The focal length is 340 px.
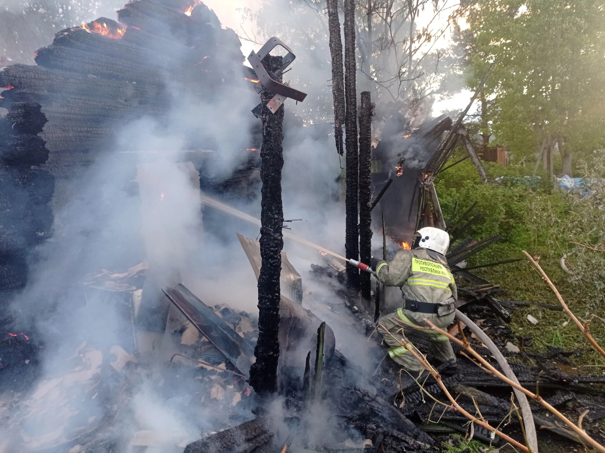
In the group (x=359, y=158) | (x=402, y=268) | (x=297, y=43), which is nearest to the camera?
(x=402, y=268)

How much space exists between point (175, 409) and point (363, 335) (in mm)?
3100

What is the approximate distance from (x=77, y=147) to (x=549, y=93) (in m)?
18.3

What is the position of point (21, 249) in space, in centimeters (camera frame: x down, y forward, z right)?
(37, 562, -466)

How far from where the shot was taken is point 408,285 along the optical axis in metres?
4.66

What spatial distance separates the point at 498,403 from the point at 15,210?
7667 millimetres

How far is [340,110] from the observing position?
20.8ft

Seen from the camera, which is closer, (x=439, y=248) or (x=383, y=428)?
(x=383, y=428)

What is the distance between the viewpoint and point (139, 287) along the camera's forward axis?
235 inches

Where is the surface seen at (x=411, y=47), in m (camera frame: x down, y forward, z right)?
(-8.85, 16.80, 5.41)

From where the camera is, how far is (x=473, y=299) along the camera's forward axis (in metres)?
6.78

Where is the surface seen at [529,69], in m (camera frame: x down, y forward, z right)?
(-7.15, 15.42, 10.35)

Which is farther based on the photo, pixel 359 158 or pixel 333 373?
pixel 359 158

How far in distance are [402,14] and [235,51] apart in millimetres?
11292

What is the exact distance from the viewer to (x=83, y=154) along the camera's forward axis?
6441mm

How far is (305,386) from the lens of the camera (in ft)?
13.6

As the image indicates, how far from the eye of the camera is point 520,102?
630 inches

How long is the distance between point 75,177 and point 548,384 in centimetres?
833

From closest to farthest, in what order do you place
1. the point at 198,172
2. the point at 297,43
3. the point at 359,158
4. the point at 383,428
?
the point at 383,428
the point at 359,158
the point at 198,172
the point at 297,43

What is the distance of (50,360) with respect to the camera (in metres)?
5.26

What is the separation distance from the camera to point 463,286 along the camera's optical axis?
25.2 ft

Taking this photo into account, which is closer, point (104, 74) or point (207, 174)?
point (104, 74)

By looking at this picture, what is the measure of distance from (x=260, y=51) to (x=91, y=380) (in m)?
4.93
